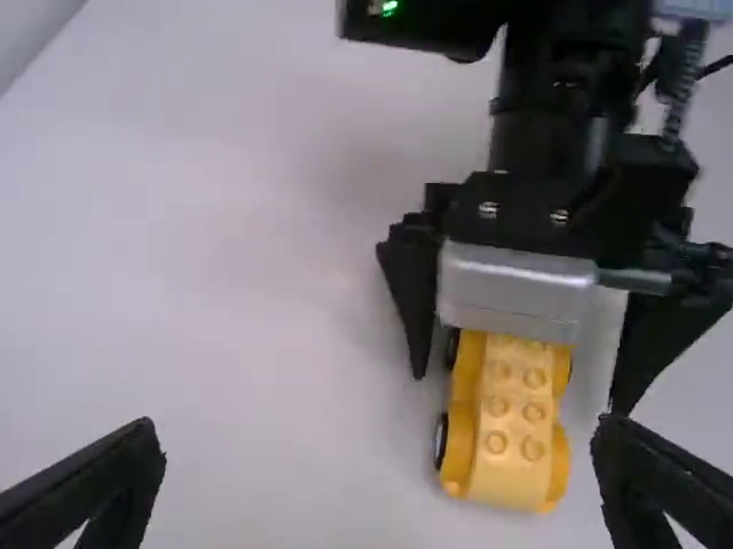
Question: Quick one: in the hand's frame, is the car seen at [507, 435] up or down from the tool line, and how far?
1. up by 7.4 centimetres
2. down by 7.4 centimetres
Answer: 2

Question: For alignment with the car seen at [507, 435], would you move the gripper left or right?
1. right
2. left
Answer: 1

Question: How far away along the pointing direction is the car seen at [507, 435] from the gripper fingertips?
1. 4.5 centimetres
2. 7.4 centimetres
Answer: 2

